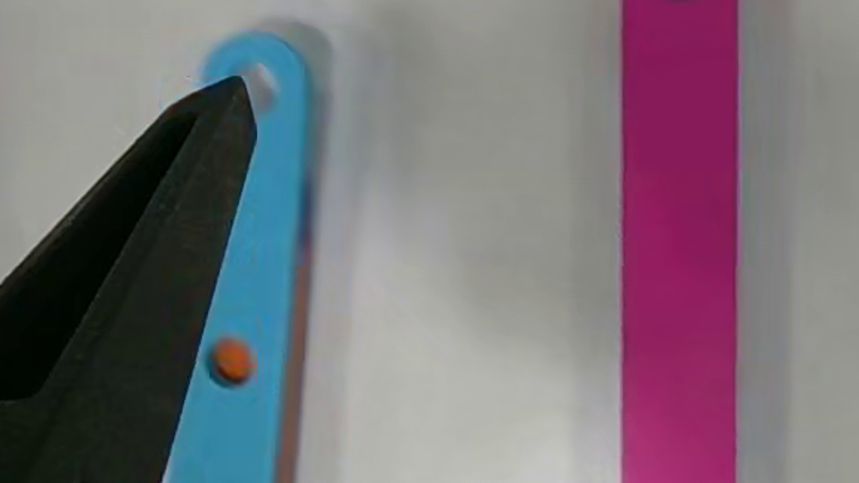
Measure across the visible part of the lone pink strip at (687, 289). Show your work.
True size ≈ 1.9 cm
Edge pixels: (621, 289), (736, 289)
Size in the image = 736 − 621 = 115 px
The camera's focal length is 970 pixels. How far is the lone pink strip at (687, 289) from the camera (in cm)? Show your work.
Depth = focal length × true size ÷ size in the image = 970 × 1.9 ÷ 115 = 16.0 cm
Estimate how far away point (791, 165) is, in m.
0.173
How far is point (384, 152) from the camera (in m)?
0.182
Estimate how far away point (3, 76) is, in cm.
19.1
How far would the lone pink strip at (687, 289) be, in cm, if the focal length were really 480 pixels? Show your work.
Depth = focal length × true size ÷ size in the image = 480 × 1.9 ÷ 115 = 7.9 cm
